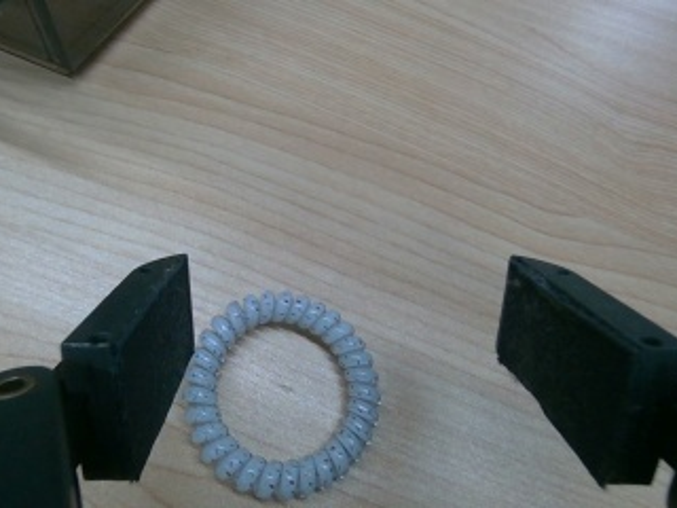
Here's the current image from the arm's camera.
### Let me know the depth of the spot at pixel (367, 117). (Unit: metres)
0.173 m.

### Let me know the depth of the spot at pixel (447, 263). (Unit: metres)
0.151 m.

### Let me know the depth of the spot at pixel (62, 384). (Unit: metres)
0.061 m.

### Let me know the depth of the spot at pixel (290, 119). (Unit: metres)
0.167 m.

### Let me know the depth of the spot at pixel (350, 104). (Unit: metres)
0.175 m.

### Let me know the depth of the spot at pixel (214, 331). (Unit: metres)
0.121 m.

